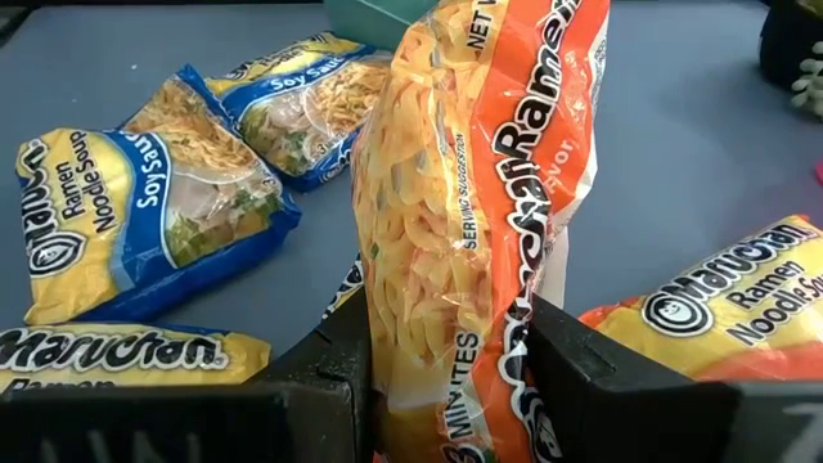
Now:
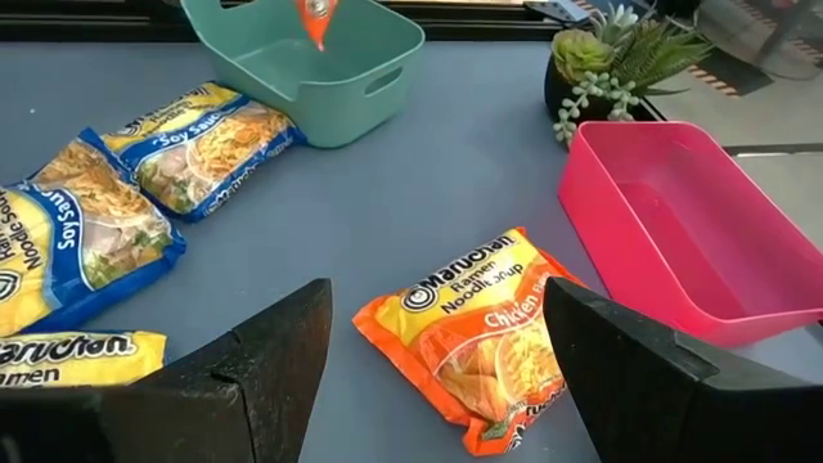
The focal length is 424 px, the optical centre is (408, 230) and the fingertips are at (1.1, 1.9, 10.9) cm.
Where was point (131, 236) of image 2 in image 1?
[230, 195]
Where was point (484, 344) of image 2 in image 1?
out of view
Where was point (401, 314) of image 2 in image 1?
[650, 337]
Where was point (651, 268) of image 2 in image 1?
out of view
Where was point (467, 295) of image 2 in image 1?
[773, 314]
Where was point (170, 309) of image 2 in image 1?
[276, 306]
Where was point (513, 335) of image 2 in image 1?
out of view
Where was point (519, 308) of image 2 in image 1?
out of view
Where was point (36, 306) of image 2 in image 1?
[100, 283]
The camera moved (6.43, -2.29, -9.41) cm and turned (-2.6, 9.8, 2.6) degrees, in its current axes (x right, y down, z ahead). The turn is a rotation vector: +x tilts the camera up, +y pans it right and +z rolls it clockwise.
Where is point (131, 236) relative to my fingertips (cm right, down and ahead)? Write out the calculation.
Same point in image 1: (230, 195)
Lens distortion: small
Corrected for the turn = (230, 195) rotated by (2.6, -9.8, -2.6) degrees = (134, 182)
Parallax in y = 182 - 236 = -54 px
Pixels from centre = 182 - 230 = -48 px
Depth = (focal length · move down - pixels from centre · move ahead) / parallax = (424 · (-2.29) - (-48) · (-9.41)) / (-54) = (-970.96 - 451.68) / (-54) = -1422.64 / (-54) = 26.3 cm
Right of the camera ≈ -17.4 cm
Down from the camera ≈ 0.4 cm
From the fingertips = (right, down, depth) - fingertips = (-17.4, 0.4, 26.3) - (1.1, 1.9, 10.9) = (-18.5, -1.5, 15.4) cm
If I closed now, would that point be between the fingertips? no
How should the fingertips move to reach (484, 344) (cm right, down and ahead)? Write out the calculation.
Same point in image 1: out of view, so can't triangulate
Depth by eye ≈ 23.5 cm
Right of the camera = (x - centre x) · depth / focal length = (484 - 408) · 23.5 / 424 = 4.2 cm
Down from the camera = (y - centre y) · depth / focal length = (344 - 230) · 23.5 / 424 = 6.3 cm
From the fingertips = (right, down, depth) - fingertips = (4.2, 6.3, 23.5) - (1.1, 1.9, 10.9) = (3.1, 4.4, 12.6) cm
If I closed now, would that point be between the fingertips? no
